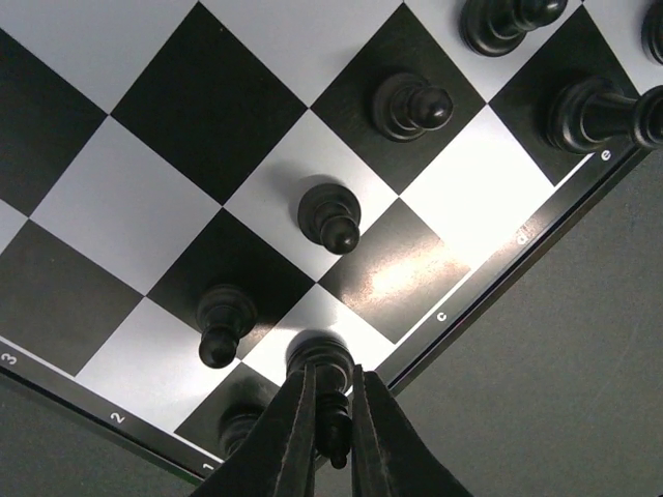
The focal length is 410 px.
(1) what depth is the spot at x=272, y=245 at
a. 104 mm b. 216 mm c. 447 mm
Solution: a.
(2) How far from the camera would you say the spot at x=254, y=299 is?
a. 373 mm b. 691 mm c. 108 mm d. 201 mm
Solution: c.
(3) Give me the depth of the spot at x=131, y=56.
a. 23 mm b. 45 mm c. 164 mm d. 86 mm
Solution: d.
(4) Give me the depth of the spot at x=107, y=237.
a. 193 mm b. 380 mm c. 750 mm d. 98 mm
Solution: d.
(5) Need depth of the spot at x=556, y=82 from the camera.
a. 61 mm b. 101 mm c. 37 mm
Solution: b.
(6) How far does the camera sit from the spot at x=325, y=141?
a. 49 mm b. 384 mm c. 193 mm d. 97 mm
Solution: d.
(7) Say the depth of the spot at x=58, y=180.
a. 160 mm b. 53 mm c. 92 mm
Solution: c.
